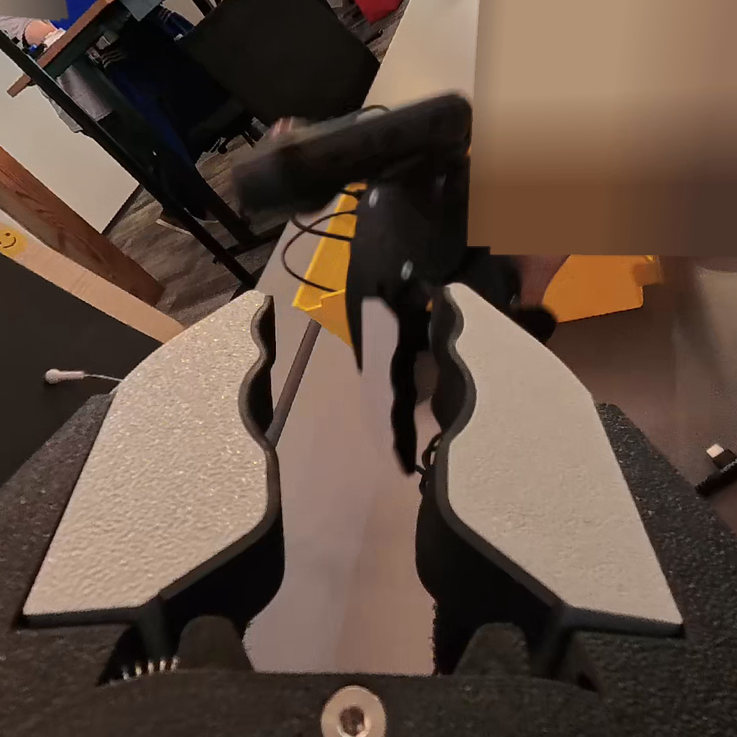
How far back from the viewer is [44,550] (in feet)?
0.225

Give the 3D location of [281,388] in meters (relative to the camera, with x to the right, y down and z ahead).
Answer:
(-0.100, 0.017, 0.630)

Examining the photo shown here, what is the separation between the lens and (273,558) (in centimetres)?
7.7

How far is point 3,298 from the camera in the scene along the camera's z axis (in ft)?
1.353

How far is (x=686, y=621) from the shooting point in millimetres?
65

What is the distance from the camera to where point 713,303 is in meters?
0.392

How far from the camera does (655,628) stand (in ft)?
0.211

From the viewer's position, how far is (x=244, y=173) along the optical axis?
0.200 metres

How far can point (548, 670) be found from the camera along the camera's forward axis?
0.069 meters

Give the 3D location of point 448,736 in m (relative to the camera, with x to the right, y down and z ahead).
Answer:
(0.007, 0.031, 0.051)

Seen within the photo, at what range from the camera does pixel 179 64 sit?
287.4cm

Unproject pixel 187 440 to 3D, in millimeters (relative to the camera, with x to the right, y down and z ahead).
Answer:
(-27, 10, 84)

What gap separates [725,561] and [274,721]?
0.183 feet
